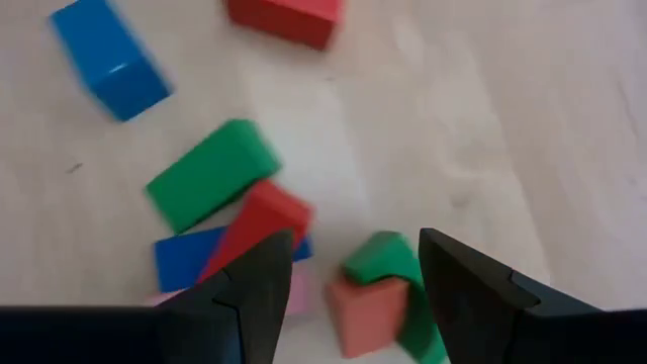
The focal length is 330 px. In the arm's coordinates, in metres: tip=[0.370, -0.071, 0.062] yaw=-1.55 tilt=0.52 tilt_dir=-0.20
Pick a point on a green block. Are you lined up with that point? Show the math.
Green block: pixel (233, 160)
Spot straight below the gripper: (329, 236)
Offset right in the image ≈ -0.049 m
Offset up in the image ≈ 0.035 m
Image right, in the arm's axes = (cos(yaw), sin(yaw)) = (cos(-1.55), sin(-1.55)) = (0.021, -1.000)
Image up, in the arm's axes = (-sin(yaw), cos(yaw)) = (1.000, 0.021)
Move = offset right × image right + offset up × image up = -0.049 × (0.021, -1.000) + 0.035 × (1.000, 0.021) = (0.034, 0.050) m
Target = tip + move = (0.370, -0.071) + (0.034, 0.050) = (0.404, -0.021) m
Distance to move = √(0.034² + 0.050²) = 0.060 m
Lined up (within 0.02 m)? 0.060 ≥ 0.02, so no
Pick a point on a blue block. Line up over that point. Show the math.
Blue block: pixel (117, 74)
Spot straight below the gripper: (329, 236)
Offset right in the image ≈ -0.102 m
Offset up in the image ≈ 0.073 m
Image right, in the arm's axes = (cos(yaw), sin(yaw)) = (cos(-1.55), sin(-1.55)) = (0.021, -1.000)
Image up, in the arm's axes = (-sin(yaw), cos(yaw)) = (1.000, 0.021)
Move = offset right × image right + offset up × image up = -0.102 × (0.021, -1.000) + 0.073 × (1.000, 0.021) = (0.071, 0.104) m
Target = tip + move = (0.370, -0.071) + (0.071, 0.104) = (0.441, 0.033) m
Distance to move = √(0.071² + 0.104²) = 0.126 m
Lined up already (within 0.02 m)? 0.126 ≥ 0.02, so no
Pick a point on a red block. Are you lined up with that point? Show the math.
Red block: pixel (301, 20)
Spot straight below the gripper: (329, 236)
Offset right in the image ≈ -0.018 m
Offset up in the image ≈ 0.106 m
Image right, in the arm's axes = (cos(yaw), sin(yaw)) = (cos(-1.55), sin(-1.55)) = (0.021, -1.000)
Image up, in the arm's axes = (-sin(yaw), cos(yaw)) = (1.000, 0.021)
Move = offset right × image right + offset up × image up = -0.018 × (0.021, -1.000) + 0.106 × (1.000, 0.021) = (0.106, 0.020) m
Target = tip + move = (0.370, -0.071) + (0.106, 0.020) = (0.476, -0.051) m
Distance to move = √(0.106² + 0.020²) = 0.108 m
Lined up (within 0.02 m)? 0.108 ≥ 0.02, so no
